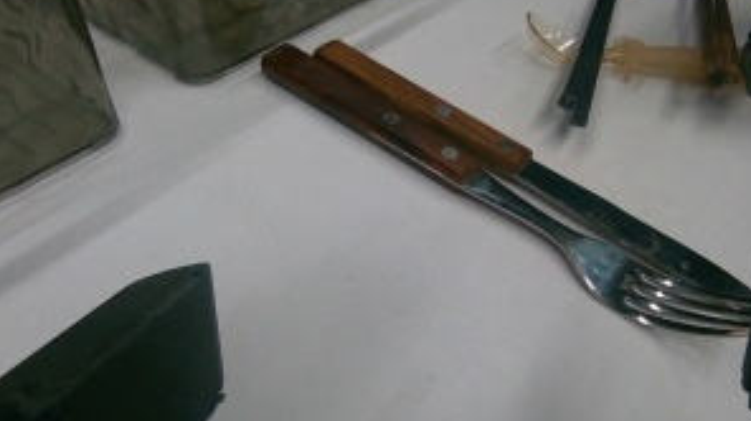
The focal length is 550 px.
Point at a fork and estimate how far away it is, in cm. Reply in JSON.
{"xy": [638, 290], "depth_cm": 17.5}
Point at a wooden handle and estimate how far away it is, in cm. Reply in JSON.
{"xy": [478, 138], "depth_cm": 20.2}
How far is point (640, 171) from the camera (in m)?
0.220
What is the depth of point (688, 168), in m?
0.225
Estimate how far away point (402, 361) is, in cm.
15.3
